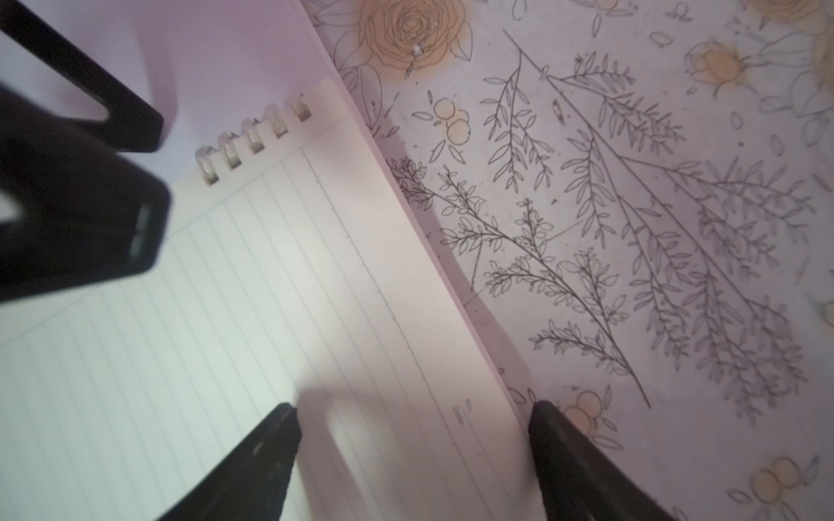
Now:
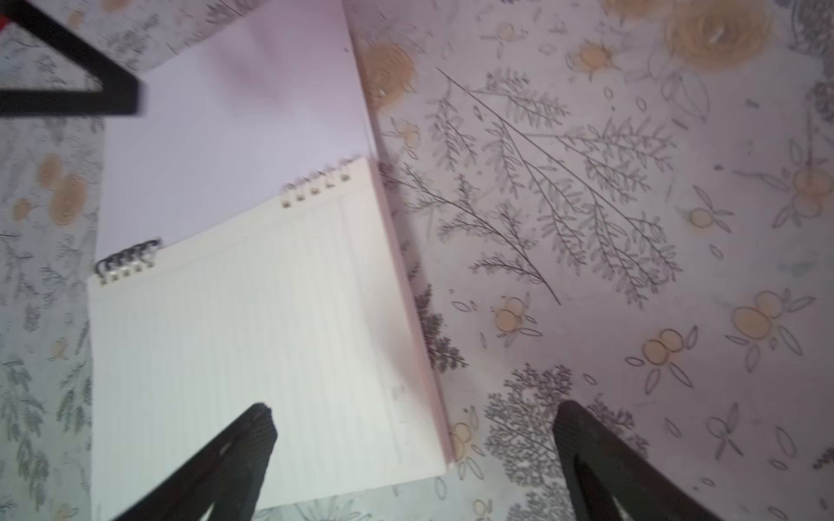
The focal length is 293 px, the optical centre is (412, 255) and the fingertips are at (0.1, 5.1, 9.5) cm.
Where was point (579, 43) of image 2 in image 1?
[705, 41]
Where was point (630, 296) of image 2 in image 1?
[741, 407]
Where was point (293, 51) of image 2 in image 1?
out of view
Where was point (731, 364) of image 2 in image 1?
out of view
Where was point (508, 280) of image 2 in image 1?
[583, 365]
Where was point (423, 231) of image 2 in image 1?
[466, 275]
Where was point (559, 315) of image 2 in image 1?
[647, 423]
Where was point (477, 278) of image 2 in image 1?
[540, 357]
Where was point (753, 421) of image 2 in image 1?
out of view
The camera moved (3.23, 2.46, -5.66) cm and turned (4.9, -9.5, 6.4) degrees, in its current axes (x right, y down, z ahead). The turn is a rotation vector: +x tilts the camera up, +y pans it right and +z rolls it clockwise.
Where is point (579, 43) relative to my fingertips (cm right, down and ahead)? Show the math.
Match in image 1: (705, 41)
Lens distortion: small
With the camera's turn undone = (705, 41) rotated by (-4.9, 9.5, -6.4) degrees = (765, 3)
Disparity in x = 765 - 579 = 186 px
Pixels from centre = 765 - 412 = 353 px
Depth = (focal length * move right - pixels from centre * move ahead) / disparity = (293 * 3.23 - 353 * (-5.66)) / 186 = (946.39 - (-1997.98)) / 186 = 2944.37 / 186 = 15.8 cm
Right of the camera ≈ 9.0 cm
Down from the camera ≈ -10.7 cm
From the fingertips = (right, down, depth) - fingertips = (9.0, -10.7, 15.8) - (0.1, 5.1, 9.5) = (8.9, -15.8, 6.3) cm
Between the fingers? no
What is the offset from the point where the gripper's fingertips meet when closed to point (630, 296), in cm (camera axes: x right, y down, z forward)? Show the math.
Match in image 1: (741, 407)
Lens distortion: small
With the camera's turn undone = (741, 407) rotated by (-4.9, 9.5, -6.4) degrees = (926, 432)
Disparity in x = 926 - 630 = 296 px
Pixels from centre = 926 - 412 = 514 px
Depth = (focal length * move right - pixels from centre * move ahead) / disparity = (293 * 3.23 - 514 * (-5.66)) / 296 = (946.39 - (-2909.24)) / 296 = 3855.63 / 296 = 13.0 cm
Right of the camera = (x - centre x) * depth / focal length = (630 - 412) * 13.0 / 293 = 9.7 cm
Down from the camera = (y - centre y) * depth / focal length = (296 - 255) * 13.0 / 293 = 1.8 cm
From the fingertips = (right, down, depth) - fingertips = (9.7, 1.8, 13.0) - (0.1, 5.1, 9.5) = (9.6, -3.3, 3.5) cm
Between the fingers? no
